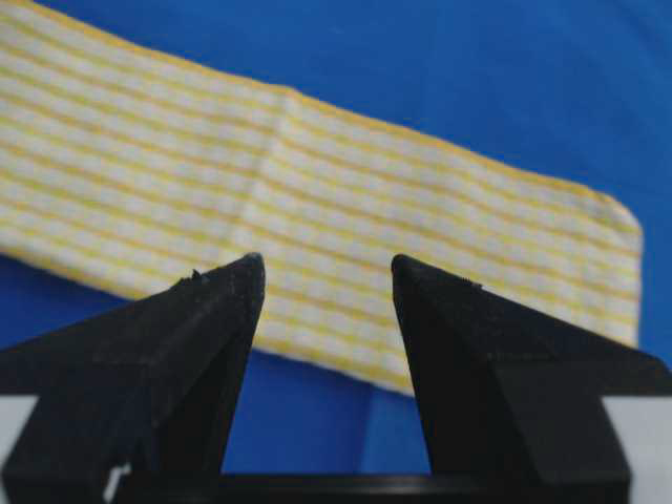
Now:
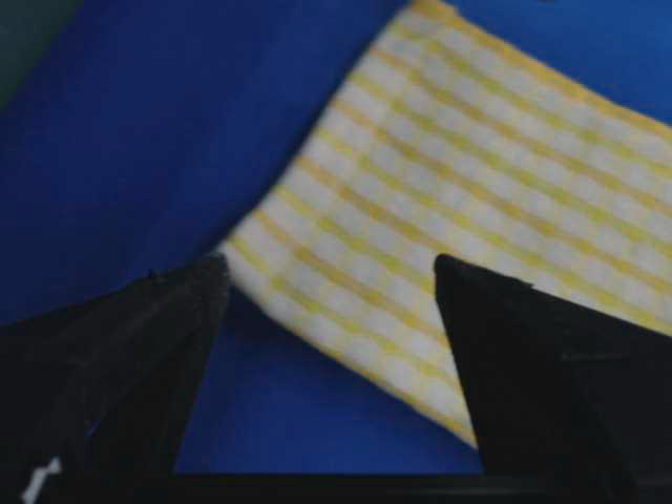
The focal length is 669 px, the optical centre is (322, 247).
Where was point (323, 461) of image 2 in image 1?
out of view
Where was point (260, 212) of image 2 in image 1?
out of view
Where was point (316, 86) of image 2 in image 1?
out of view
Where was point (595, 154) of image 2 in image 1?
[133, 80]
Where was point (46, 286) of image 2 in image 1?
out of view
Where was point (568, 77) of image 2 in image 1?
[116, 34]
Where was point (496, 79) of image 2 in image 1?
[60, 37]
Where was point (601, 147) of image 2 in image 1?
[137, 75]
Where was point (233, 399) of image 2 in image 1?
out of view
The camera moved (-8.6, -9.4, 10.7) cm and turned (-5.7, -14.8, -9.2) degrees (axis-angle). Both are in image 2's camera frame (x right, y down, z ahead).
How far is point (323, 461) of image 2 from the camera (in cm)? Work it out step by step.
Same point in image 1: out of view, so can't triangulate
Depth by eye ≈ 21.0 cm
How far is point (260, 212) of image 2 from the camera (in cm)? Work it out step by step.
Same point in image 1: out of view, so can't triangulate
Depth by eye ≈ 22.4 cm
